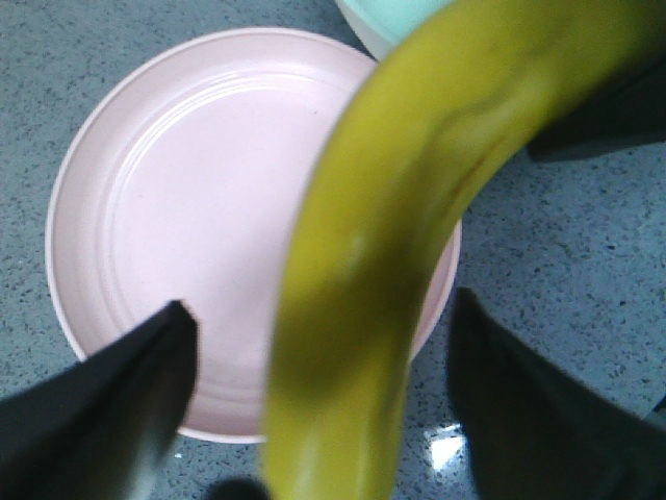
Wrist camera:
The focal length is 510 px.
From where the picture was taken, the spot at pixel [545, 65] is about 9.8cm away.
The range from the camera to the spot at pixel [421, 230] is 10.1cm.
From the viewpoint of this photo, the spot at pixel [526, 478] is 8.5cm away.
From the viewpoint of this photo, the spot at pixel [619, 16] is 9.1cm away.
